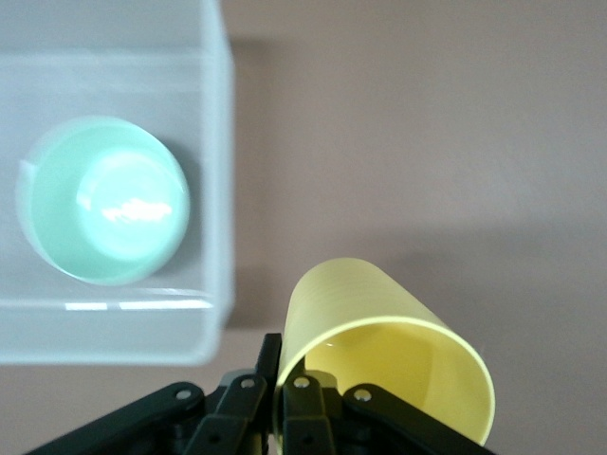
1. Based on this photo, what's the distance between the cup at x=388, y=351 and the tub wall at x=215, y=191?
13.5 cm
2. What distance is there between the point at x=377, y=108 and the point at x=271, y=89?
9.0 cm
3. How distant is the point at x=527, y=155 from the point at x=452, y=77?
9.3 cm
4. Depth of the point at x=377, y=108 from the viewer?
31.1 cm
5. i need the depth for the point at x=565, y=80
31.2 cm
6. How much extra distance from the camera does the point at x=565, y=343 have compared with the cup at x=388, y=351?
12.6 cm
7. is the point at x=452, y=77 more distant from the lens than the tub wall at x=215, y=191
yes
